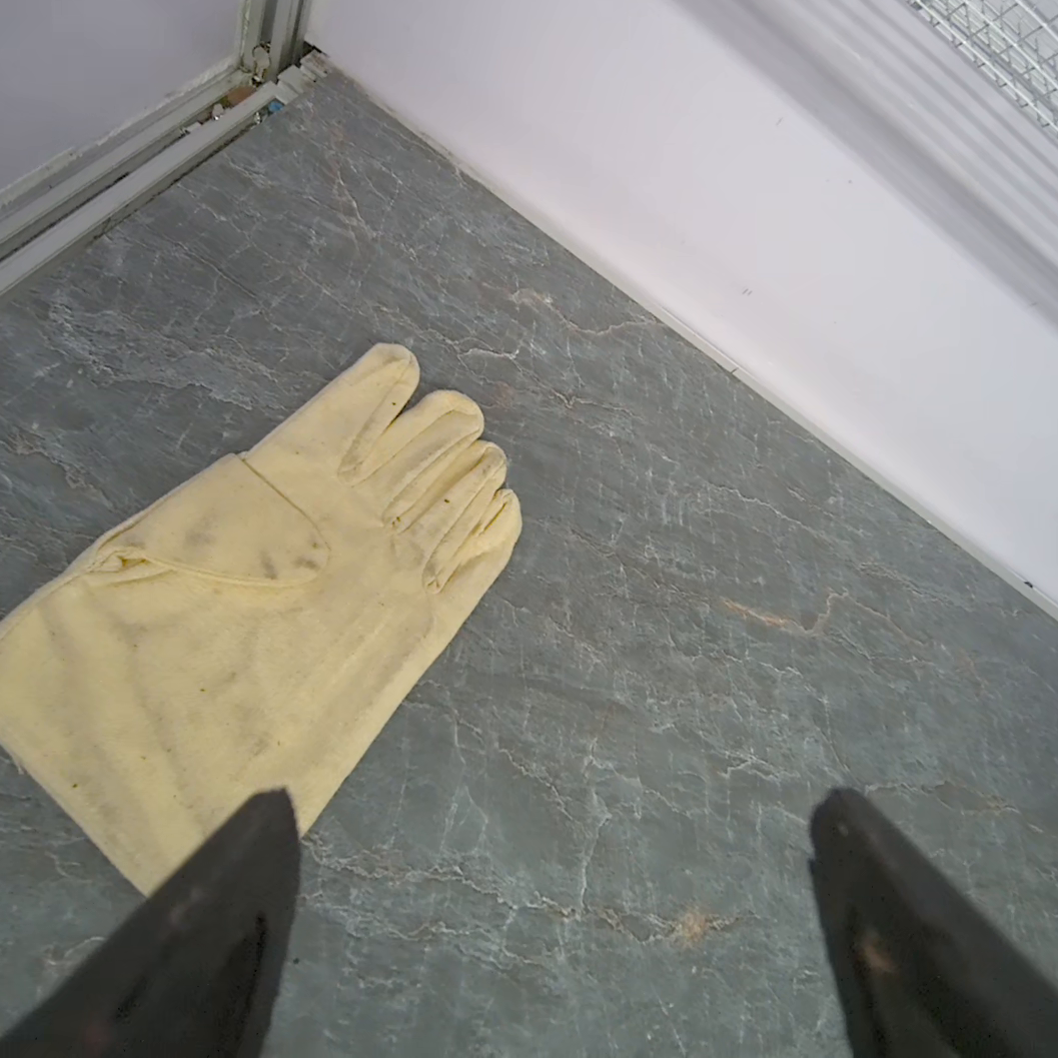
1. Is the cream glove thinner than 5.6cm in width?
No
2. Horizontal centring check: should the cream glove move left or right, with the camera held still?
Right
